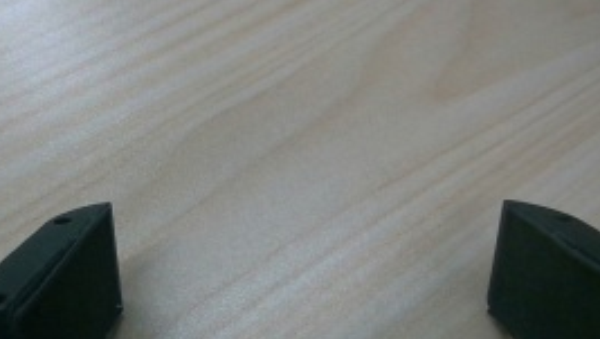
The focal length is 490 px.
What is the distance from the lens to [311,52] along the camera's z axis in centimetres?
14.4

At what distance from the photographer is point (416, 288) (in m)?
0.11

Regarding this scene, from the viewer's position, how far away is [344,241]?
11.4 cm

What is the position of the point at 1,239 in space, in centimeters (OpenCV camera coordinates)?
(-7.0, 1.6, 10.8)

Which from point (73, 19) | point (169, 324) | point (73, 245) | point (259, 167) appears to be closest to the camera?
point (73, 245)

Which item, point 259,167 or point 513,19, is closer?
point 259,167

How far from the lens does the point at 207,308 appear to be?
103mm

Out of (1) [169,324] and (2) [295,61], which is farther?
(2) [295,61]

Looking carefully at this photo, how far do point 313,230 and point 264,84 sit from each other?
0.05 m

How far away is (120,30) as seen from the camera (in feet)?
0.47

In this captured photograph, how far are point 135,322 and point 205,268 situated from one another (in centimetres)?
1.9

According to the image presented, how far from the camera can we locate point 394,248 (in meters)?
0.11

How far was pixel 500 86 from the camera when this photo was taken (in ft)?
0.46

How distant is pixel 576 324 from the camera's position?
75 mm

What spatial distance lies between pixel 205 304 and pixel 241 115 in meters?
0.05

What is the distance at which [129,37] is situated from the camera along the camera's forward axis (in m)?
0.14

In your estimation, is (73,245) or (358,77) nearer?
(73,245)

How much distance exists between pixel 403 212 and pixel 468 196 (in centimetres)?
1.7

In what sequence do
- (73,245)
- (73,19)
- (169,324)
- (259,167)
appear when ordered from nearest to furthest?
(73,245) < (169,324) < (259,167) < (73,19)

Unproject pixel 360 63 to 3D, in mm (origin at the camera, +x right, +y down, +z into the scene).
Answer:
(17, -30, 143)

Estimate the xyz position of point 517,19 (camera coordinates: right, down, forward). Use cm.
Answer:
(6.6, -4.6, 15.6)

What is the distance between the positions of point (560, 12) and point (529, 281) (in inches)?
4.29

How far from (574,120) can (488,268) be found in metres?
0.05
